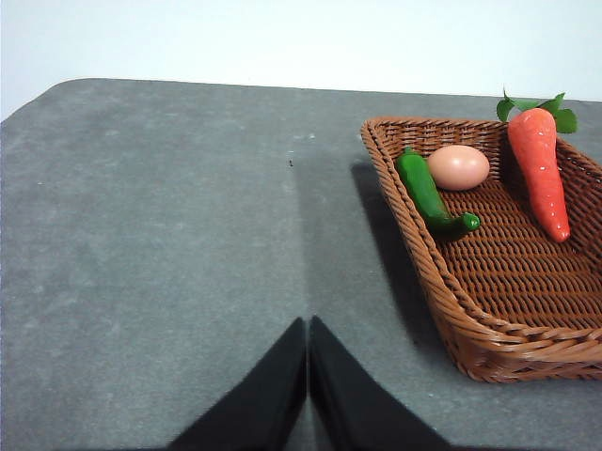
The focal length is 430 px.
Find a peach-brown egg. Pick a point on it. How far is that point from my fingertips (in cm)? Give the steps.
Where the fingertips would meet: at (311, 328), depth ≈ 12.3 cm
Peach-brown egg: at (458, 166), depth ≈ 40.2 cm
Ahead = object depth - fingertip depth = 40.2 - 12.3 = 27.9 cm
Right of the fingertips ≈ 14.0 cm
Down from the fingertips ≈ -8.5 cm
Distance = sqrt(ahead^2 + right^2 + down^2) = sqrt(27.9^2 + 14.0^2 + (-8.5)^2) = 32.4 cm
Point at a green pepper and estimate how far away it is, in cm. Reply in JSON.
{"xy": [428, 193], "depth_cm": 36.4}
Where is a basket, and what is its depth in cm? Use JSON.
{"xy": [442, 283], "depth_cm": 23.0}
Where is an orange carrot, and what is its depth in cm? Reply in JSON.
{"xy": [541, 169], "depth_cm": 38.2}
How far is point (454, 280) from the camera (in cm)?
23.2
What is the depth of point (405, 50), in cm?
70.6
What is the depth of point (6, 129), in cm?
51.7
